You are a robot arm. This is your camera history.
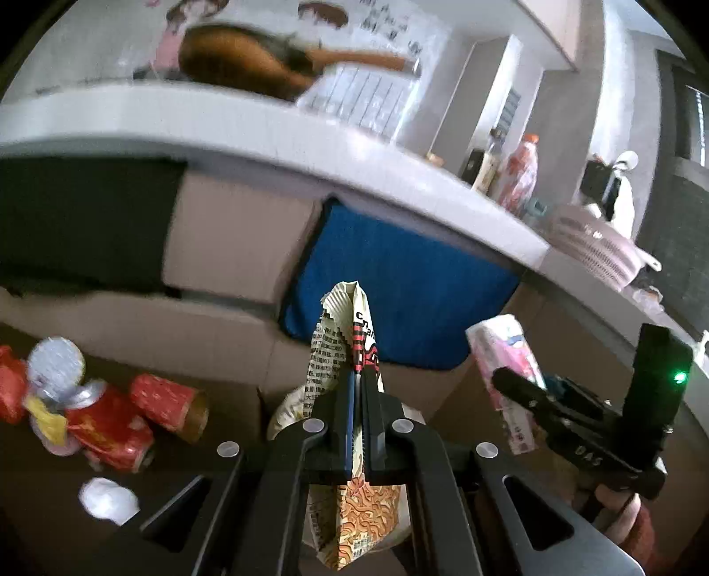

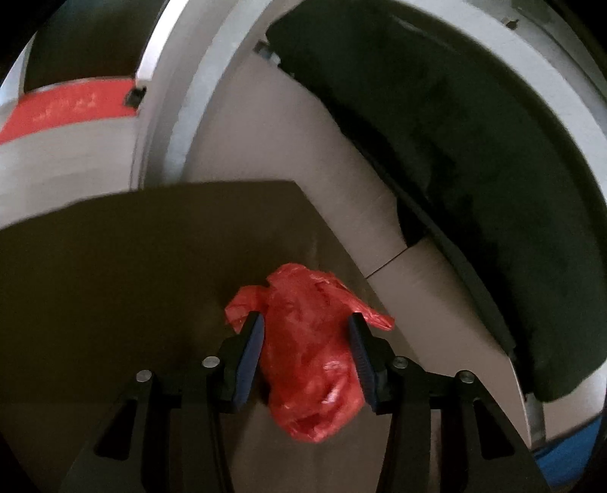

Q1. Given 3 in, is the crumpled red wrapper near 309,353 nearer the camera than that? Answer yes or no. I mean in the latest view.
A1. No

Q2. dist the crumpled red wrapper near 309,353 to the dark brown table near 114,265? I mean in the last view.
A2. I'd say 5.3 in.

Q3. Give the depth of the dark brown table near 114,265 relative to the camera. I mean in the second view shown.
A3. That's 4.5 in.

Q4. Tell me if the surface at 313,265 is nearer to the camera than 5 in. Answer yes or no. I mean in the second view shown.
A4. No

